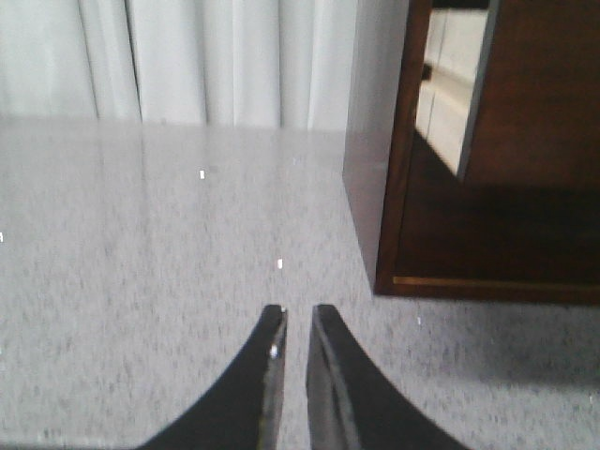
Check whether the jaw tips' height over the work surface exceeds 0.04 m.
Yep
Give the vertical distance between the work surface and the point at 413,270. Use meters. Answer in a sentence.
Its height is 0.021 m.
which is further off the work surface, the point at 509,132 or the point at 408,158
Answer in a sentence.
It's the point at 509,132.
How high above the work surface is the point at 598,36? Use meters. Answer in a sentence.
It's 0.164 m up.
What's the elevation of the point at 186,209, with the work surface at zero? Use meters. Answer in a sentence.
It's 0.000 m up.
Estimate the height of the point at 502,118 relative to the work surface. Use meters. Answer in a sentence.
Its height is 0.137 m.
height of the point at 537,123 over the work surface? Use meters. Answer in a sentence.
Its height is 0.136 m.
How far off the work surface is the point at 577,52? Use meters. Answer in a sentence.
It's 0.159 m up.
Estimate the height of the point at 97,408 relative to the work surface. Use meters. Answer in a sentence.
Its height is 0.000 m.
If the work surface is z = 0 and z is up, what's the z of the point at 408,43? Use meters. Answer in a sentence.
Its height is 0.156 m.
